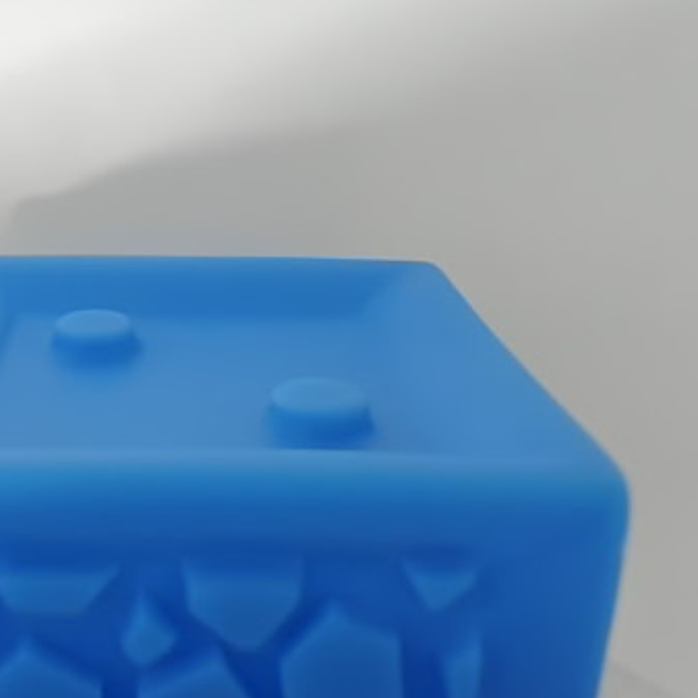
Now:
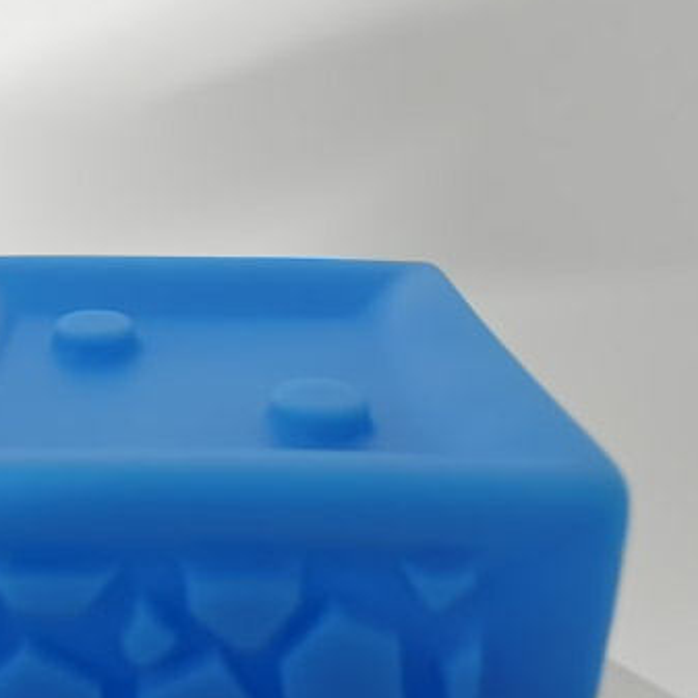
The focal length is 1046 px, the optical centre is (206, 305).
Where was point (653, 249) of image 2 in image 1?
out of view
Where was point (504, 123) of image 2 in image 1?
[667, 173]
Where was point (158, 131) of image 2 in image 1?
[131, 185]
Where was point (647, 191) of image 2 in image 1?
out of view
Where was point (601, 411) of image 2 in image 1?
out of view
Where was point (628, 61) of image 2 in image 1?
out of view
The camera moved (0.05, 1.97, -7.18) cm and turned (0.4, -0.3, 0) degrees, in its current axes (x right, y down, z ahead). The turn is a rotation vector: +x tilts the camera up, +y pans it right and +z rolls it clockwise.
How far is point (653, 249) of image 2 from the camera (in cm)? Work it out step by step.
Match in image 1: out of view, so can't triangulate
Estimated depth ≈ 21.1 cm
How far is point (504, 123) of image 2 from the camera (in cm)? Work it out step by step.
Match in image 1: (667, 173)
Lens distortion: small
With the camera's turn undone = (667, 173) rotated by (-0.4, 0.3, 0) degrees = (673, 180)
Shift in x = 673 - 504 = 169 px
Pixels from centre = 673 - 206 = 467 px
Depth = (focal length · move right - pixels from centre · move ahead) / shift = (1046 · 0.05 - 467 · (-7.18)) / 169 = (52.3 - (-3353.06)) / 169 = 3405.36 / 169 = 20.2 cm
